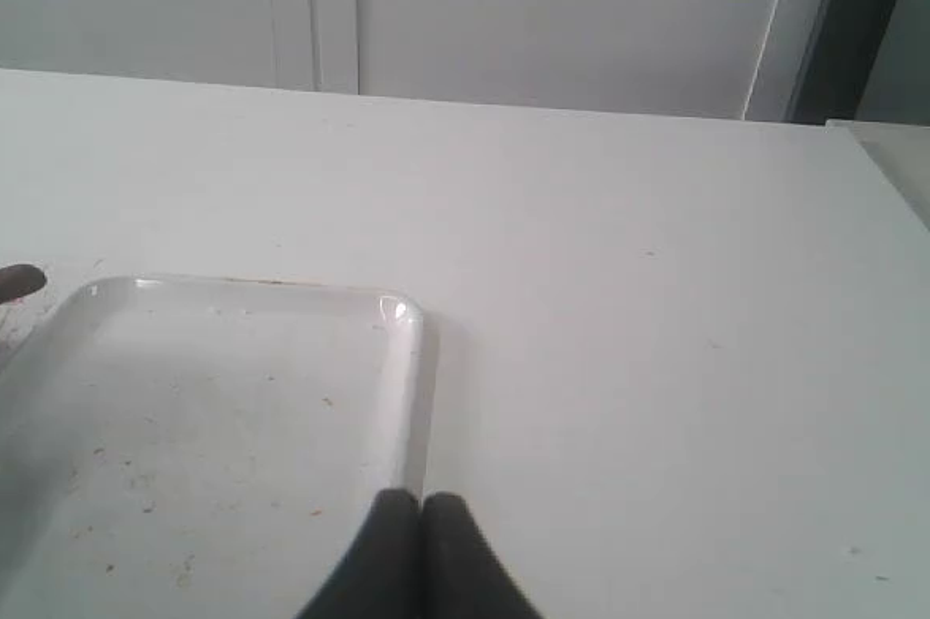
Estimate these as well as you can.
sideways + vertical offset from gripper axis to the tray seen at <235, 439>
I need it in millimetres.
85 left; 102 down
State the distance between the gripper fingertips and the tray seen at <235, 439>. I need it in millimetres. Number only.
264
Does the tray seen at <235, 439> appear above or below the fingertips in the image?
above
